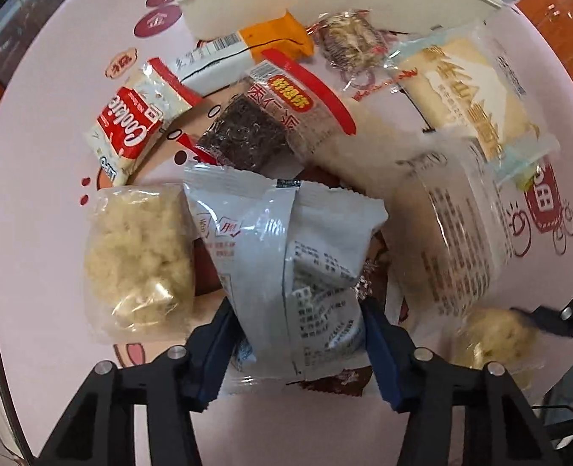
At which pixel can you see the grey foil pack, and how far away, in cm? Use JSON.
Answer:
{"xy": [294, 247], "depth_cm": 8.7}

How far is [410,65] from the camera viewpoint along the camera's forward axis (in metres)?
0.154

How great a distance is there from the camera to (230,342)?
0.301 feet

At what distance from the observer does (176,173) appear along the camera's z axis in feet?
0.509

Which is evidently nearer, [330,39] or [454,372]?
[454,372]

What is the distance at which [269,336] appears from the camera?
89 millimetres

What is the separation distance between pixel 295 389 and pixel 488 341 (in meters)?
0.128

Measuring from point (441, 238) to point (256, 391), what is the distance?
134 mm

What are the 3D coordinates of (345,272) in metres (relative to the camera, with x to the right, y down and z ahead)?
(0.021, 0.014, 0.090)

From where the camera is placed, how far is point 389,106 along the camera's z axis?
0.170m

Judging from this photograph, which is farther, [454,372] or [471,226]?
[471,226]

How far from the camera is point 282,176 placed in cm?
15.3

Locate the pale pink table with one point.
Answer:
(43, 128)

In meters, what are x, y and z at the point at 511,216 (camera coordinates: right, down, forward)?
(0.193, -0.016, 0.163)

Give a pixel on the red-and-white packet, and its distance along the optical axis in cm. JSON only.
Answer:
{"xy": [135, 128], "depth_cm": 13.3}

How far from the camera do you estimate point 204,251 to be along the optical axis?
0.148 meters

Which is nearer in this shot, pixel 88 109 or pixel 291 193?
pixel 291 193

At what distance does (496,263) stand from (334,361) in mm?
107

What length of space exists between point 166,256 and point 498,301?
0.232 meters

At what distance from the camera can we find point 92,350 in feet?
0.441
